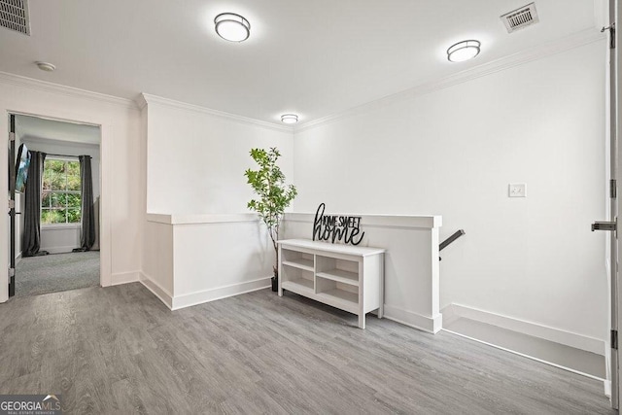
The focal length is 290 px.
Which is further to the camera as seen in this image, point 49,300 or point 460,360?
point 49,300

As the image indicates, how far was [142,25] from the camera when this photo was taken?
232cm

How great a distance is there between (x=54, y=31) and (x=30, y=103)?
1525 millimetres

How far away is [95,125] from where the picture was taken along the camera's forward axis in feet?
12.8

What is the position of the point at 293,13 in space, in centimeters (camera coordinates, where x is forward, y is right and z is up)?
(219, -13, 146)

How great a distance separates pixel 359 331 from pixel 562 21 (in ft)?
9.84

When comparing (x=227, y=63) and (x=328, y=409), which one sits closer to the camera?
(x=328, y=409)

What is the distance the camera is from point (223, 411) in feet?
5.27

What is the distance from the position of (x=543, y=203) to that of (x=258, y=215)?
10.1 feet

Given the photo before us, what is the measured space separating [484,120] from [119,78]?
13.1 feet

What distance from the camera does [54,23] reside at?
2318mm

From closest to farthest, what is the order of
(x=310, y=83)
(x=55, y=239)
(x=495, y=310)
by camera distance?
(x=495, y=310)
(x=310, y=83)
(x=55, y=239)

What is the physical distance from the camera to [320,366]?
2.05 m

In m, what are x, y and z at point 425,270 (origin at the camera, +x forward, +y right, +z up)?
(2.67, 1.05, -0.58)

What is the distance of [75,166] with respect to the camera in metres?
7.08

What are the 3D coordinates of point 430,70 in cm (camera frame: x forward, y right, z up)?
(310, 127, 146)

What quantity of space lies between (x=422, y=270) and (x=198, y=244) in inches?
94.9

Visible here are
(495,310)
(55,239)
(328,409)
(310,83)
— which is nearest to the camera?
(328,409)

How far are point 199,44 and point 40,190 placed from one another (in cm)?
642

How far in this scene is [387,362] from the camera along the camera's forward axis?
2.12 meters

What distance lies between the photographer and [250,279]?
383 cm

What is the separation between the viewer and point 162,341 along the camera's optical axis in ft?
7.88

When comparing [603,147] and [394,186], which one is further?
[394,186]
